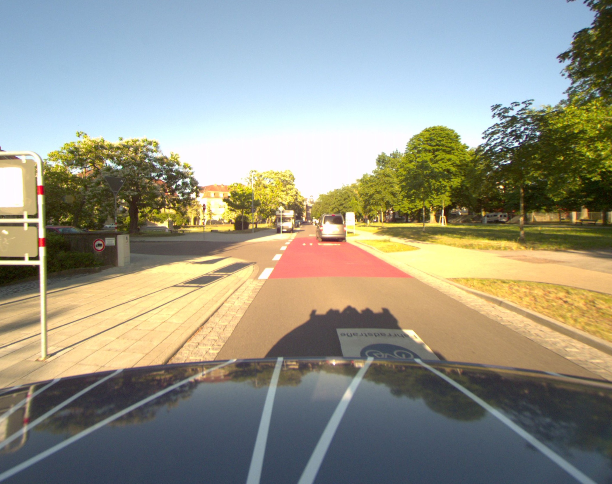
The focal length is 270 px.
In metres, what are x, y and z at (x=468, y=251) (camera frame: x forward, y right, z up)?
(12.70, 7.11, -0.38)

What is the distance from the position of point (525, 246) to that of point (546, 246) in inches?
37.4

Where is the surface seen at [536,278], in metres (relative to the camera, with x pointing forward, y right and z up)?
(7.28, 5.62, -0.87)

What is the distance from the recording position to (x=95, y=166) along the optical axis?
24268 millimetres

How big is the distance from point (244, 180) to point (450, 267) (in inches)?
1520

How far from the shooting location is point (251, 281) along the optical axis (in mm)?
7341

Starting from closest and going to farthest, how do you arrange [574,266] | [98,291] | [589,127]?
[98,291] → [574,266] → [589,127]

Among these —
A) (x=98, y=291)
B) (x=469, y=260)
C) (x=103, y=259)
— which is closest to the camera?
(x=98, y=291)

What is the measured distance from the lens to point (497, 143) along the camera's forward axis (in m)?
12.6

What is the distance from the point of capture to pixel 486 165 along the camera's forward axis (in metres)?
13.4

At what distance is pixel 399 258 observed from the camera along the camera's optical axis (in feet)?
36.8

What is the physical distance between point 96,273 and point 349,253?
9.71 metres

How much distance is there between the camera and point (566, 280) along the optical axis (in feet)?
23.2

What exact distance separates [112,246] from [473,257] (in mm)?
12700

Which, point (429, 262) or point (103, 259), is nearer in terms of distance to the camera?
point (103, 259)

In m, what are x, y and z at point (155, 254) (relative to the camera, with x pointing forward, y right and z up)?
(13.06, -7.84, -0.62)

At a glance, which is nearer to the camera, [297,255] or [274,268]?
[274,268]

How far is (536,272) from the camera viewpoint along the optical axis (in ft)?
26.1

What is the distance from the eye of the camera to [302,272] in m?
8.38

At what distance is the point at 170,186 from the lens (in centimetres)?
2611

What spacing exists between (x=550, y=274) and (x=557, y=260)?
8.92ft

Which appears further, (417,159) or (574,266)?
(417,159)

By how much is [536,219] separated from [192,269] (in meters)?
73.4
